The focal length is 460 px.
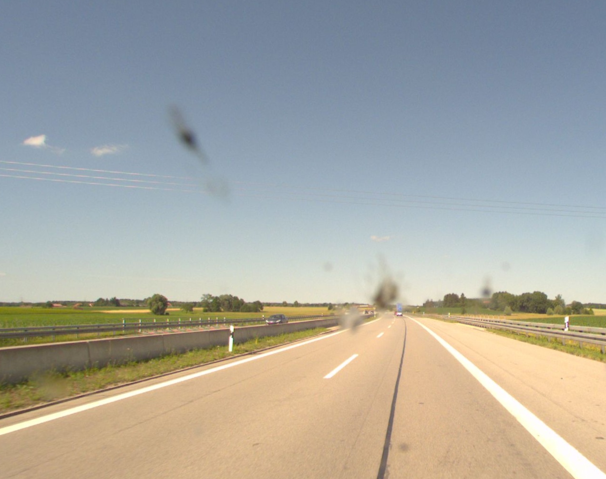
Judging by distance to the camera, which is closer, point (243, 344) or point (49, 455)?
point (49, 455)

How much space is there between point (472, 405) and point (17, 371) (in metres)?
9.29

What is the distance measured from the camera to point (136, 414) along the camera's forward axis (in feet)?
25.6

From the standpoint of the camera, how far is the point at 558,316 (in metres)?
16.4

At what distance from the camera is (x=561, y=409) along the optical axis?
603 centimetres

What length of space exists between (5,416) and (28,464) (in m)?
3.70

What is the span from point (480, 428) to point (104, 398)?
7.39 metres

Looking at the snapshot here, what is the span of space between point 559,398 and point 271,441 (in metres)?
4.77

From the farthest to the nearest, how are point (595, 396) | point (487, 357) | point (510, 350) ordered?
point (510, 350)
point (487, 357)
point (595, 396)

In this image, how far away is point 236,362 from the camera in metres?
15.6

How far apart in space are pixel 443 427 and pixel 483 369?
19.7ft

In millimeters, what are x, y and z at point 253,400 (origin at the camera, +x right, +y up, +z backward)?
(-830, -2830, -8292)

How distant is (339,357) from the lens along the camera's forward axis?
15.6 meters

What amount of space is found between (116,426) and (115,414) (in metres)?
0.97

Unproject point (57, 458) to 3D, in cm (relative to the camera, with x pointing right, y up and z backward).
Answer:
(-263, -240, -555)

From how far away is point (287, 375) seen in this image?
1165cm

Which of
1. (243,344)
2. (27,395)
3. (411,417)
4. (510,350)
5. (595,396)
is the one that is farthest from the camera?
(243,344)

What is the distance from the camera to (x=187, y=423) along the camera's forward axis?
22.6ft

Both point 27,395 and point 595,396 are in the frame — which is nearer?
point 595,396

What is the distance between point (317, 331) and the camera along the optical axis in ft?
116

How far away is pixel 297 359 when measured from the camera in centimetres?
1572

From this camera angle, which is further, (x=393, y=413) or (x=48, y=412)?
(x=48, y=412)

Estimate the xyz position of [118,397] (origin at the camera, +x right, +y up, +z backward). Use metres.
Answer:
(-3.38, -3.00, -9.46)
